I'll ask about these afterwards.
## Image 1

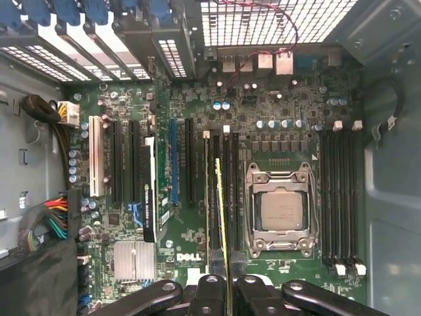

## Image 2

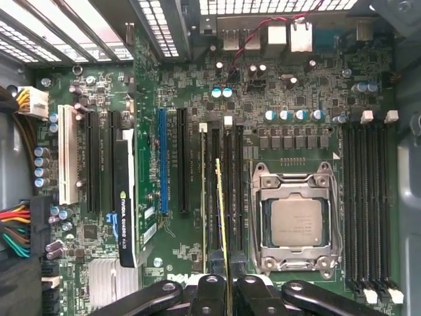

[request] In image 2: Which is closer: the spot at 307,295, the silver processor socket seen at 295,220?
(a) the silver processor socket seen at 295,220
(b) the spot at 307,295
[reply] (b) the spot at 307,295
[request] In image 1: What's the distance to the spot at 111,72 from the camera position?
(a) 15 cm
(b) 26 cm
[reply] (b) 26 cm
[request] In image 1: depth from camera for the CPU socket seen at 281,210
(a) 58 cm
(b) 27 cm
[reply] (b) 27 cm
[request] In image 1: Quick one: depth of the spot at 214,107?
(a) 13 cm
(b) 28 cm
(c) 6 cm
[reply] (b) 28 cm
